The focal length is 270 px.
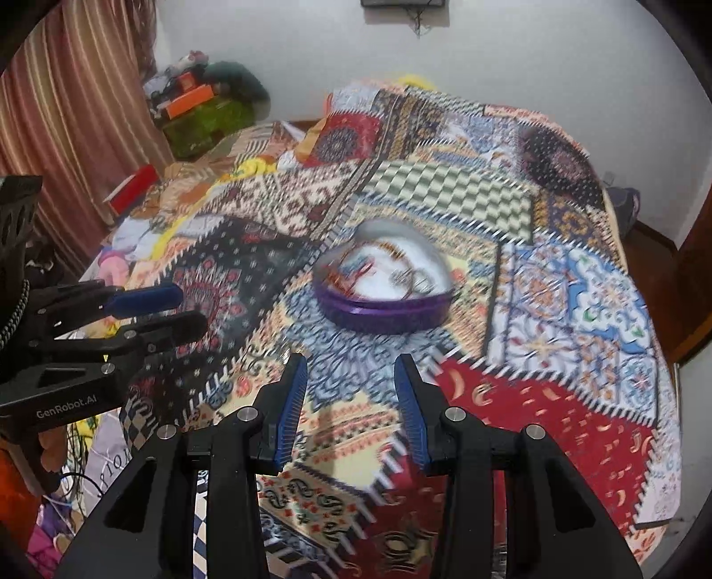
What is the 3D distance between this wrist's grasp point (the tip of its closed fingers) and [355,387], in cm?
4.1

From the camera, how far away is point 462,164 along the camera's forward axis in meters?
0.41

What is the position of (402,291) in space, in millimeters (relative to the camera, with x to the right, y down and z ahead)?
(39, -2, 192)

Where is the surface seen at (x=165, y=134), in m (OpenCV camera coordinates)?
(-1.165, -1.028, 1.262)

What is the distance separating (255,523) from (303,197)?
33.4cm

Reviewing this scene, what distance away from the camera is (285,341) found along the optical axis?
19.5cm

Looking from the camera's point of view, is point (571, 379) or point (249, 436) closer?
point (249, 436)

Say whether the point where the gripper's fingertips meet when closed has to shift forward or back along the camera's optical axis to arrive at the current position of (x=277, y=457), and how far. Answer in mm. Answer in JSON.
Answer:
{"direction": "back", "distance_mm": 64}

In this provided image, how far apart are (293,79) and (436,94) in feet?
3.49

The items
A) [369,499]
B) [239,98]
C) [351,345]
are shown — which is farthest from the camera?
[239,98]

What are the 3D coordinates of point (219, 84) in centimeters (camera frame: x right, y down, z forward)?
(-72.4, -119.3, 110.1)

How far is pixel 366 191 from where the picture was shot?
308mm

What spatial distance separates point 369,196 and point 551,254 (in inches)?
8.63

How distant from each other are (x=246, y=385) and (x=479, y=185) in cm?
33.3

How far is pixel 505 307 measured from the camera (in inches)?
8.06

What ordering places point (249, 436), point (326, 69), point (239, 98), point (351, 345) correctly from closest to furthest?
point (249, 436) → point (351, 345) → point (326, 69) → point (239, 98)

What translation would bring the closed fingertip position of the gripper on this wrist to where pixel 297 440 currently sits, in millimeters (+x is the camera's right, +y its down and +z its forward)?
(-30, 49, 14)

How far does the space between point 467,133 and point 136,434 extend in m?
0.77

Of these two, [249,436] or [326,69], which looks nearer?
[249,436]

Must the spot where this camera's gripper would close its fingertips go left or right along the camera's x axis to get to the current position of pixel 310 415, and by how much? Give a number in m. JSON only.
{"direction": "left", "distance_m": 0.023}

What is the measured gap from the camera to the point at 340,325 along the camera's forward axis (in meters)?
0.19

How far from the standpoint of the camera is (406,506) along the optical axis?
0.325ft

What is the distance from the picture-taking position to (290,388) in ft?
0.31

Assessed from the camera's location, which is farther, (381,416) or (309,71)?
(309,71)

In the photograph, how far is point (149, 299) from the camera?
0.487 ft

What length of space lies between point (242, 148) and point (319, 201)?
878 mm

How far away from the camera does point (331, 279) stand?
0.622 ft
